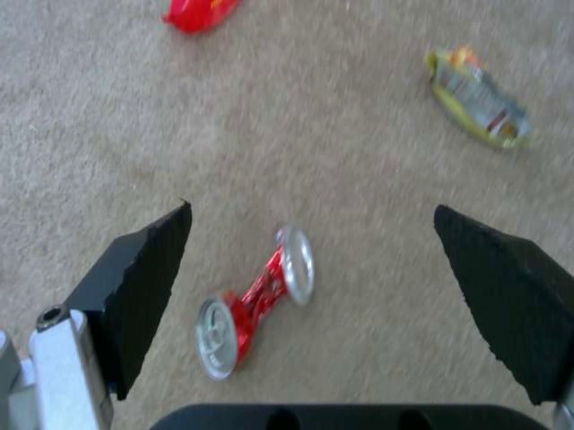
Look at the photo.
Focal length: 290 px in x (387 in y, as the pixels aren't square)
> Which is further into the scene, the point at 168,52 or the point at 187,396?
Probably the point at 168,52.
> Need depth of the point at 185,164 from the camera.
Close to 31.6 cm.
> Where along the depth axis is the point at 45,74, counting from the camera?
About 36.7 cm.
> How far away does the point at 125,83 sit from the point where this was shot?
The depth is 34.9 cm.
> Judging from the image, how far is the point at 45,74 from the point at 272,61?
I'd say 29.8 cm.
